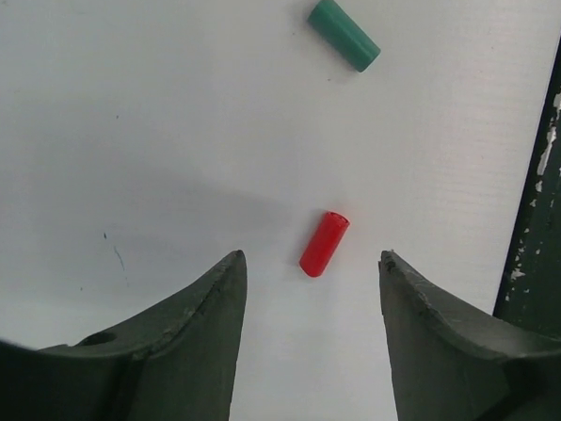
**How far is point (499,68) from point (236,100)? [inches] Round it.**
Close to 4 inches.

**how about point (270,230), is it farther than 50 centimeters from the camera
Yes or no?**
No

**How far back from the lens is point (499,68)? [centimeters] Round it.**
Estimated at 16 centimeters.

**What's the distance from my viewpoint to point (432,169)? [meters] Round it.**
Close to 0.18 meters.

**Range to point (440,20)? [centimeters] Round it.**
Close to 16 centimeters.

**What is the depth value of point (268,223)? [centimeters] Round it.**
About 20 centimeters.

